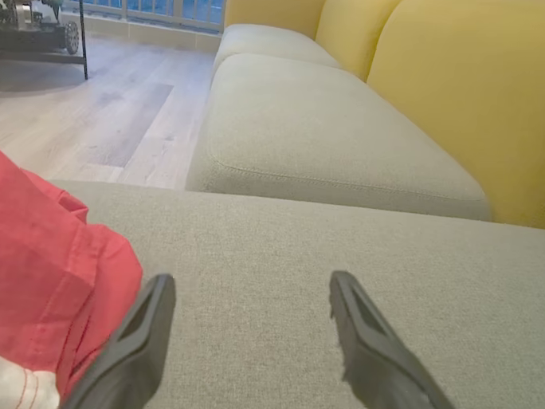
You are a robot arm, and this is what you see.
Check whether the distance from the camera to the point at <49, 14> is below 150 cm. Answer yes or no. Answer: no
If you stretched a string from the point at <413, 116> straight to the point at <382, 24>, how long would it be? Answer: about 64.9 cm
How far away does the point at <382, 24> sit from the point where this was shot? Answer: about 165.4 cm
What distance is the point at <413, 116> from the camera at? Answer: about 119.5 cm
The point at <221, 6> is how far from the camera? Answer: about 371.8 cm
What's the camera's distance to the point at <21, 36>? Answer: about 241.3 cm
